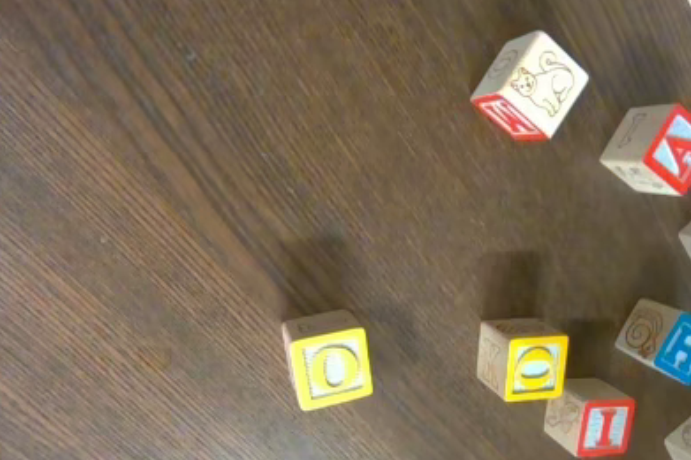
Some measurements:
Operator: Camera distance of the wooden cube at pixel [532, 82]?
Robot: 9.0 in
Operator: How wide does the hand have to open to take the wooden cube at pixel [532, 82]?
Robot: 1.5 in
